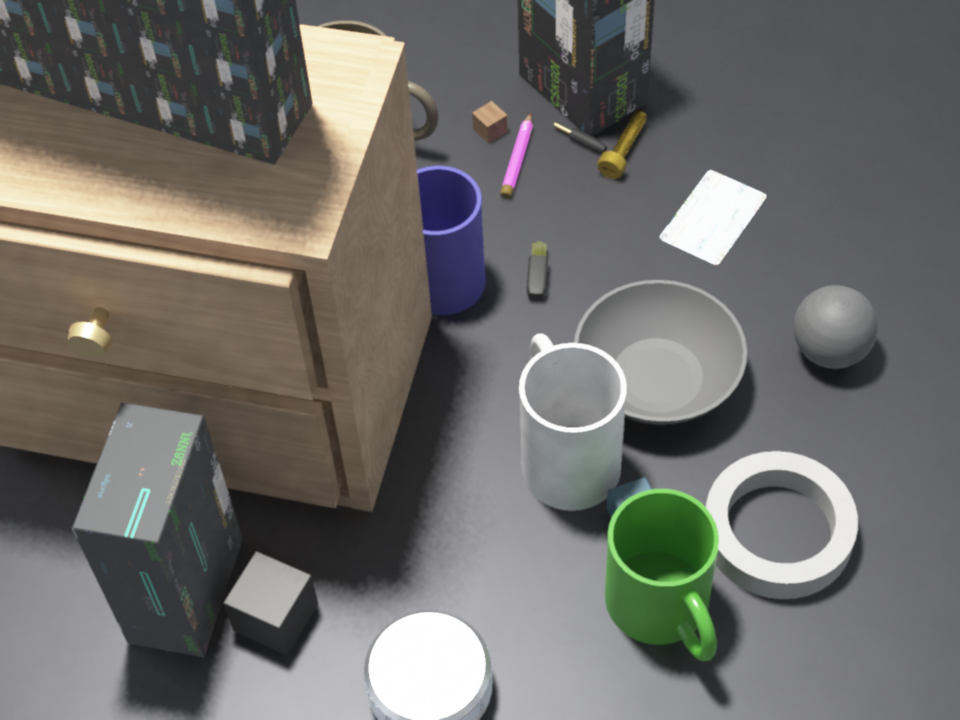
what is distance of the cube at pixel [271, 603] to the camera Answer: 113.1 centimetres
Which is further off, the box at pixel [160, 528] or the card at pixel [713, 217]? Answer: The card
Determine the distance from the can at pixel [428, 669] to the box at pixel [160, 528]. Answer: 20.8 centimetres
Between the cube at pixel [271, 603] and the point at [76, 459], what's the distance? Answer: 20.9 centimetres
What's the distance to the can at pixel [428, 669] from the camera position? Answer: 111.0 centimetres
Can you tell how far the point at [873, 528] is from the camera? Answer: 119.8 centimetres
